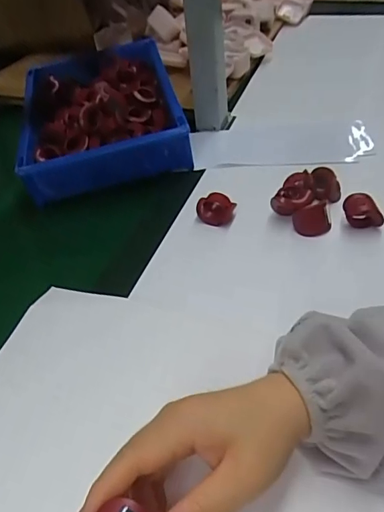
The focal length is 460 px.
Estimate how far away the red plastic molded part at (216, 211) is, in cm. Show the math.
Edge pixels: (195, 208), (235, 208)
Actual span: about 4.3 cm
Span in pixels = 235 - 195 = 40 px
Distance = focal length * actual span / span in pixels = 460 * 4.3 / 40 = 49.5 cm
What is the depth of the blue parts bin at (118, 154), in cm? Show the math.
Edge pixels: (14, 169), (189, 128)
Actual span: about 26.0 cm
Span in pixels = sqrt((189 - 14)^2 + (169 - 128)^2) = 180 px
Distance = focal length * actual span / span in pixels = 460 * 26.0 / 180 = 66.4 cm
